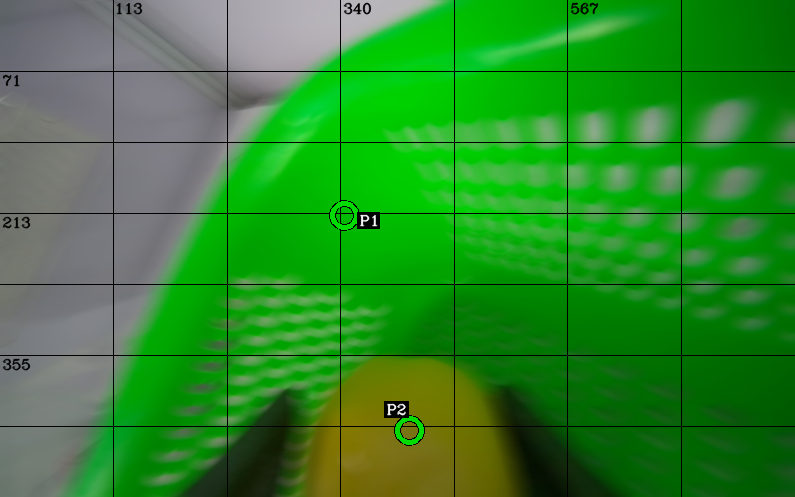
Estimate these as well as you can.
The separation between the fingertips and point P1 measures 0.06 metres.
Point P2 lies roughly 0.02 metres from the fingertips.
